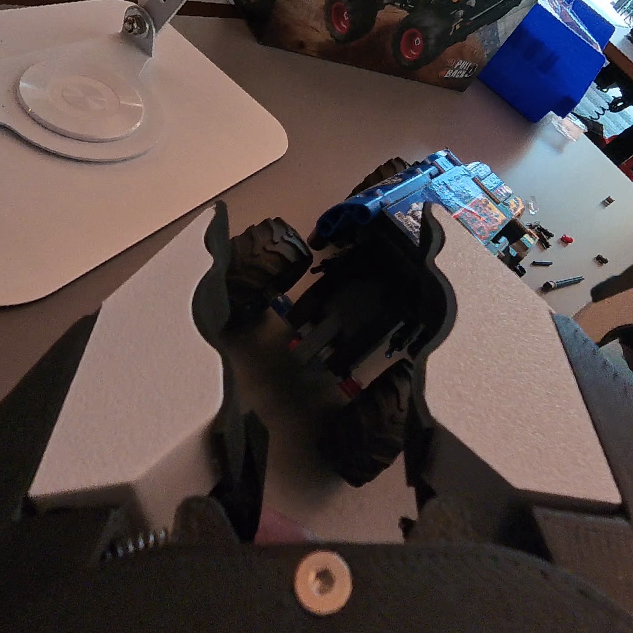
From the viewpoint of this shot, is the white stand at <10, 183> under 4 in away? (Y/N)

N.

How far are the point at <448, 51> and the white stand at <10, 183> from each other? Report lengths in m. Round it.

It's about 0.41 m.

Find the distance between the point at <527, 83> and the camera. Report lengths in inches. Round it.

Maybe 21 in.

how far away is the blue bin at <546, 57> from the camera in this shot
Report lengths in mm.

Approximately 494 mm.

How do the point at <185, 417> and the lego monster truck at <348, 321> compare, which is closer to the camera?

The point at <185, 417> is in front.

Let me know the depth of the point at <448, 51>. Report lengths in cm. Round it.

The point at <448, 51> sits about 44 cm away.

